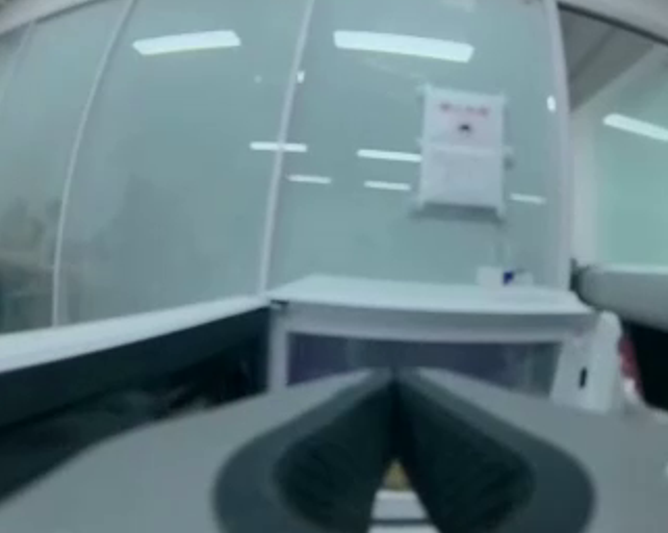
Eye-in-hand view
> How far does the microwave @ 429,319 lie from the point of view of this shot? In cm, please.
About 27.5 cm.
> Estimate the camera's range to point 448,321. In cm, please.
About 27.3 cm.
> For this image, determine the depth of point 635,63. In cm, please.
About 90.7 cm.
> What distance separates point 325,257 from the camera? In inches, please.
About 42.7 in.
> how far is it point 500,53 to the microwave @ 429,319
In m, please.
About 1.259 m.
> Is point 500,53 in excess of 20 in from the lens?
Yep.
